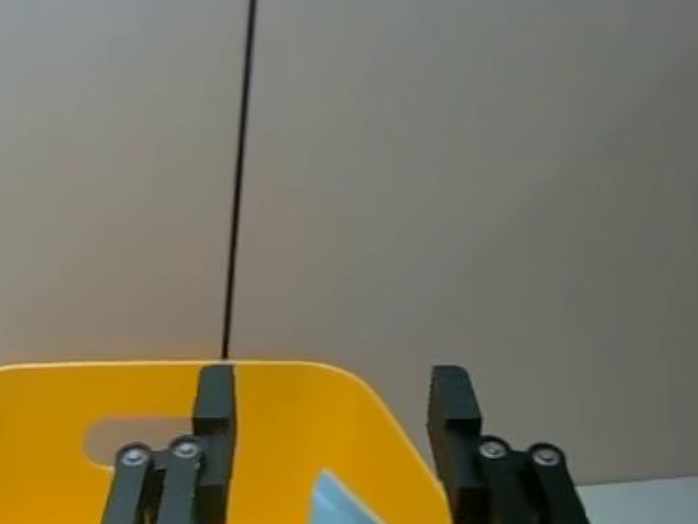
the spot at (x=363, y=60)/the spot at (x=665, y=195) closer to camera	The spot at (x=363, y=60)
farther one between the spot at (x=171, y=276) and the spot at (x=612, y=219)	The spot at (x=612, y=219)
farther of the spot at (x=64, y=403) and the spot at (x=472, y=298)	The spot at (x=472, y=298)
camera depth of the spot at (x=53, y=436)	36 cm
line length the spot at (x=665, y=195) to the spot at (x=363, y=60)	21 cm
